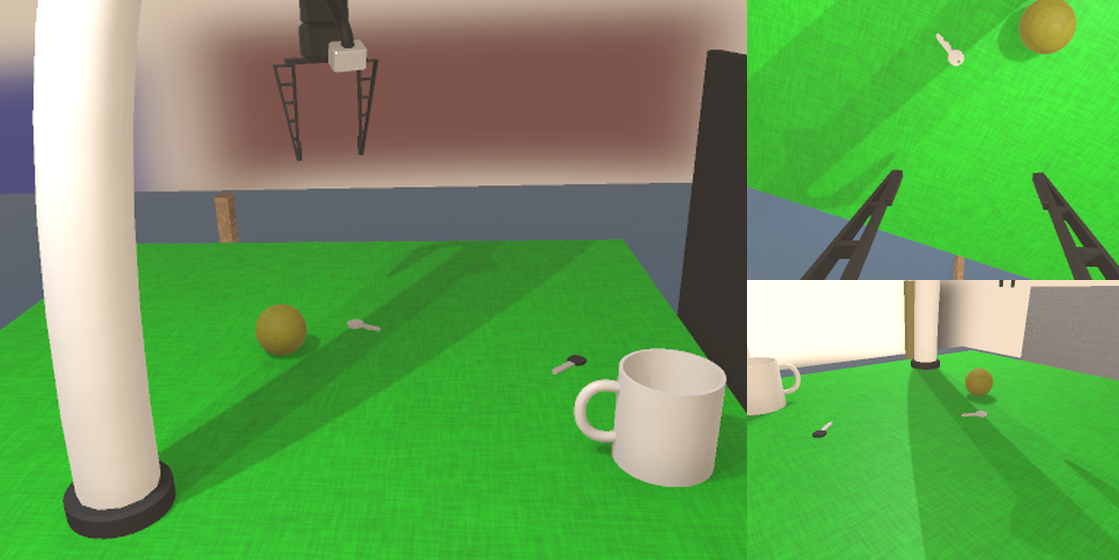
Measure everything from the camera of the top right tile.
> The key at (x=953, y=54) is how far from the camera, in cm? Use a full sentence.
From where the picture was taken, the key at (x=953, y=54) is about 31.2 cm away.
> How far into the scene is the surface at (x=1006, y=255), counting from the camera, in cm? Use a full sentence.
From where the picture was taken, the surface at (x=1006, y=255) is about 50.5 cm away.
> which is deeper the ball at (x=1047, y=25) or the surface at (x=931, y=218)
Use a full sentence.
Between the surface at (x=931, y=218) and the ball at (x=1047, y=25), the one that lies farther from the camera is the surface at (x=931, y=218).
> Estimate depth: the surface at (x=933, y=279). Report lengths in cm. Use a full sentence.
The estimated depth of the surface at (x=933, y=279) from the camera is 211.9 cm.
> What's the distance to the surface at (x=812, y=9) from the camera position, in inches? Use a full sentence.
The depth of the surface at (x=812, y=9) is 12.3 in.
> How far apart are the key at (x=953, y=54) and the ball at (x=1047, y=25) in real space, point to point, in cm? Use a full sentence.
The estimated distance from the ball at (x=1047, y=25) to the key at (x=953, y=54) is 12.2 cm.
